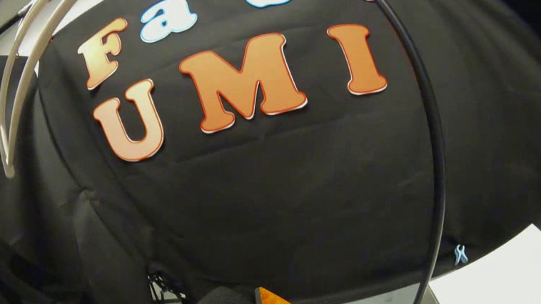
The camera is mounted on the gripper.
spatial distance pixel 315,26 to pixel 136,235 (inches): 52.2
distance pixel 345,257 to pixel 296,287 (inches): 12.0
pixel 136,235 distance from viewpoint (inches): 35.9
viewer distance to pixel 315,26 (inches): 28.6
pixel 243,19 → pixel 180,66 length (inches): 12.2
